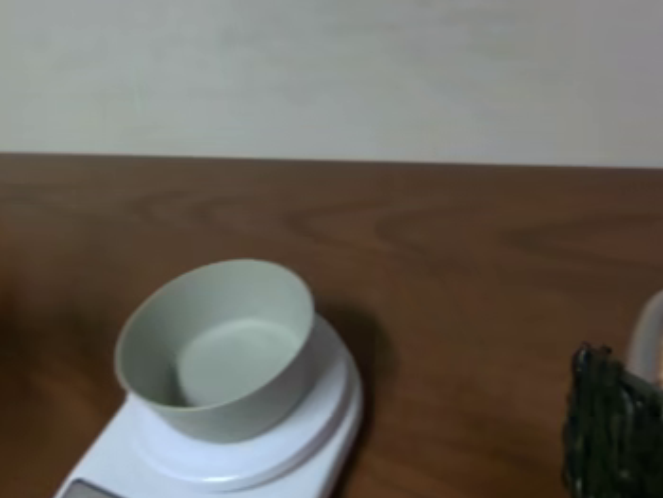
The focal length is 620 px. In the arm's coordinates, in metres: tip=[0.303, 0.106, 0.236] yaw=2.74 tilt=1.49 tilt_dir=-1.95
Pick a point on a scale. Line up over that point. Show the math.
Scale: pixel (167, 493)
Going straight down, the gripper lands: below the picture
Gap right in the picture ≈ -0.110 m
Gap up in the picture ≈ 0.160 m
Picture right, in the arm's axes = (cos(yaw), sin(yaw)) = (cos(2.74), sin(2.74)) = (-0.920, 0.391)
Picture up, in the arm's axes = (-sin(yaw), cos(yaw)) = (-0.391, -0.920)
Move = gap right × picture right + gap up × picture up = -0.110 × (-0.920, 0.391) + 0.160 × (-0.391, -0.920) = (0.039, -0.190) m
Target = tip + move = (0.303, 0.106) + (0.039, -0.190) = (0.342, -0.084) m
Distance to move = √(0.039² + (-0.190)²) = 0.194 m
Lined up already (within 0.02 m)? 0.194 ≥ 0.02, so no
